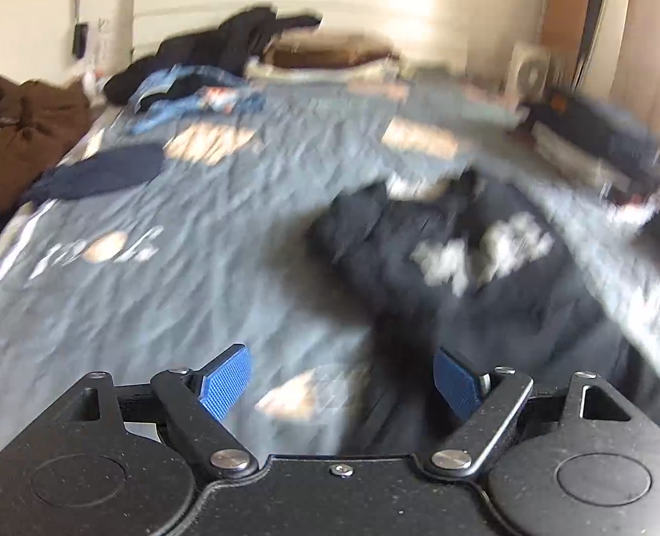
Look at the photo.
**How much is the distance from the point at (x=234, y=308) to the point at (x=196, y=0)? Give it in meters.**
It comes to 1.667 meters.

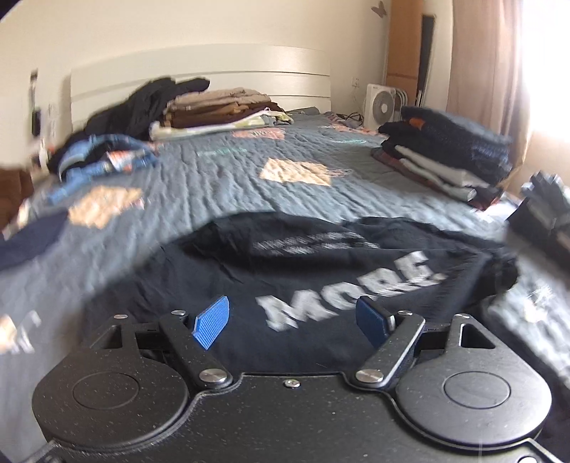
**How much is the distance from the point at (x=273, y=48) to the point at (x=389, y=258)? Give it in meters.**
It comes to 1.660 meters.

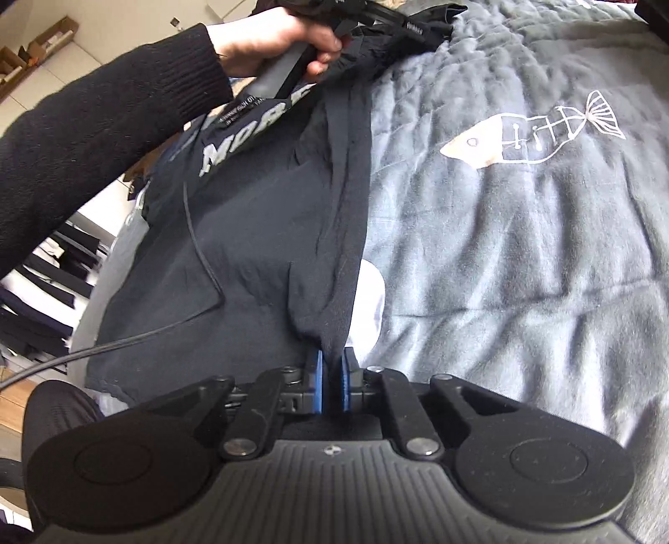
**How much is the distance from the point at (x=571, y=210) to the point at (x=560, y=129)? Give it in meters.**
It comes to 0.069 meters.

